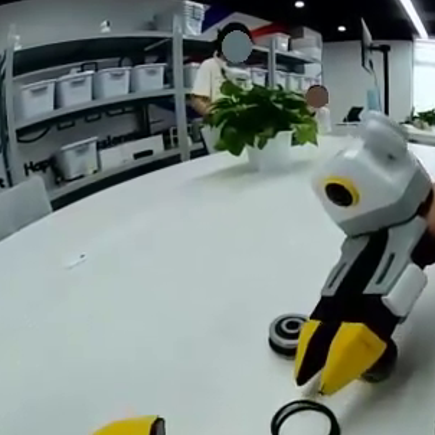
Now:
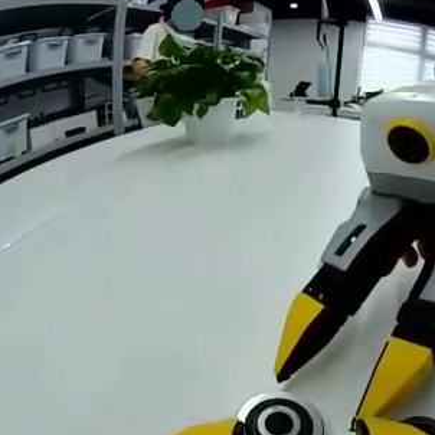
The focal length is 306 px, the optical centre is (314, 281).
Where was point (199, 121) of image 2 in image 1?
[260, 152]
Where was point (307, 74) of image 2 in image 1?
[358, 98]
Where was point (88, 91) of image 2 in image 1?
[152, 116]
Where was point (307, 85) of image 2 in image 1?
[359, 110]
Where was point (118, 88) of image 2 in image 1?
[182, 114]
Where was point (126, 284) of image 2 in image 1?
[210, 267]
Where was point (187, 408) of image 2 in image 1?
[245, 326]
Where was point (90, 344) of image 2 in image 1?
[186, 298]
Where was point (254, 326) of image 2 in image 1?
[291, 290]
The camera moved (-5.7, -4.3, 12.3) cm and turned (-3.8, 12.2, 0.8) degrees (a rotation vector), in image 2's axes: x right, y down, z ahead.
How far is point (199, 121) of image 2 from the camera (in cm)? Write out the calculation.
Match in image 1: (260, 152)
Lens distortion: too large to triangulate
Estimated depth ≈ 66.8 cm
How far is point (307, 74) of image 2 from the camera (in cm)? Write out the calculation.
Match in image 1: (358, 98)
Lens distortion: too large to triangulate
Estimated depth ≈ 428.1 cm
